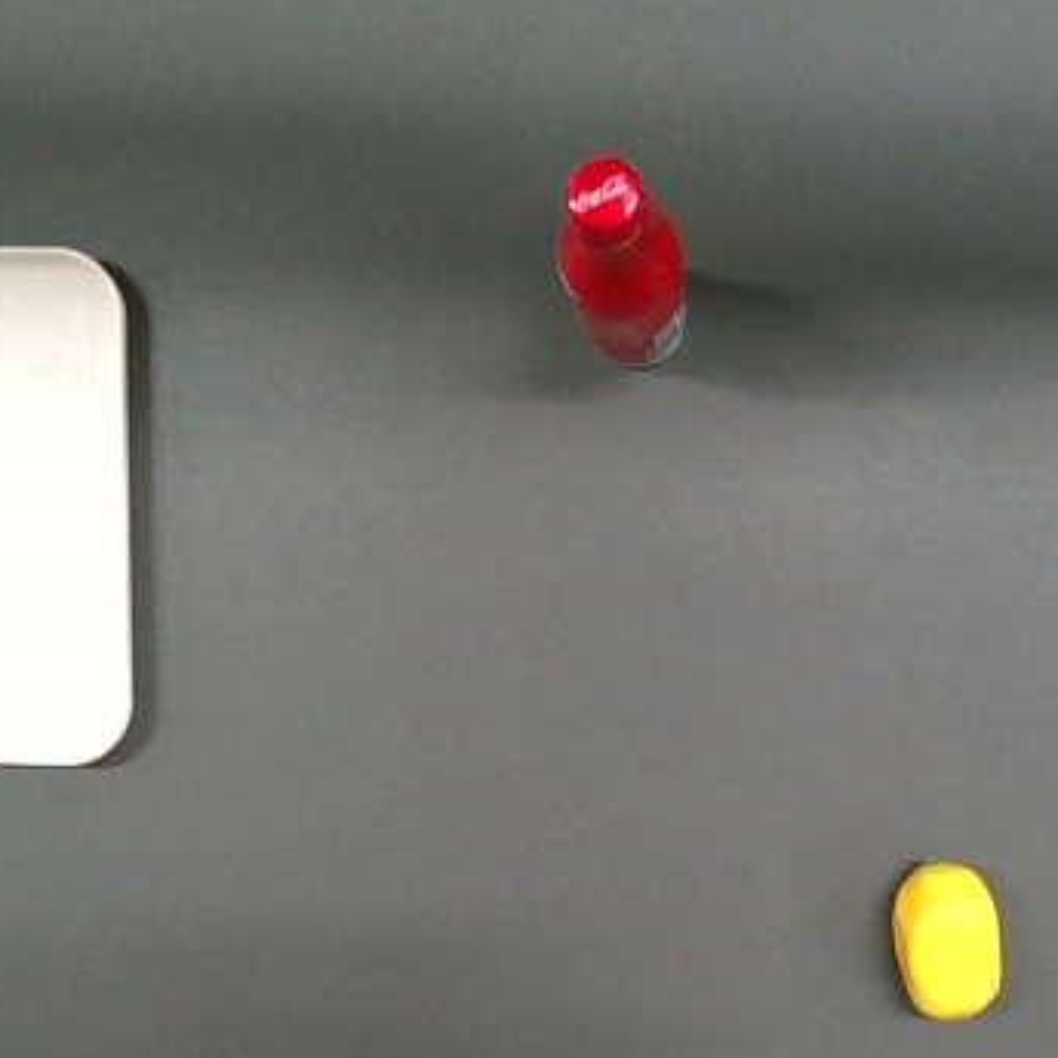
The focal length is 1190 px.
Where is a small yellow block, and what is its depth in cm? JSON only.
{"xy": [945, 918], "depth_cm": 57.8}
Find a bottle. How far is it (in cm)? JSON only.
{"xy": [619, 256], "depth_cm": 44.4}
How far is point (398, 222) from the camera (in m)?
0.596
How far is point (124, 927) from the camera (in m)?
0.632
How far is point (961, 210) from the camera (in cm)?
58.7
